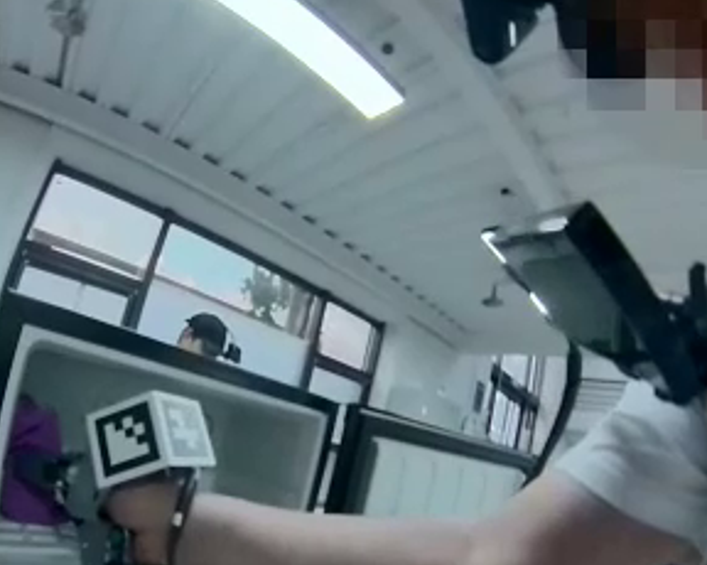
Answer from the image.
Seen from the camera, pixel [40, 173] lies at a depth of one hundred ninety-nine centimetres.
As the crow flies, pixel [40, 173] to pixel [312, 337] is two hundred sixty-two centimetres.
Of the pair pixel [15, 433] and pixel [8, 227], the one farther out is pixel [8, 227].
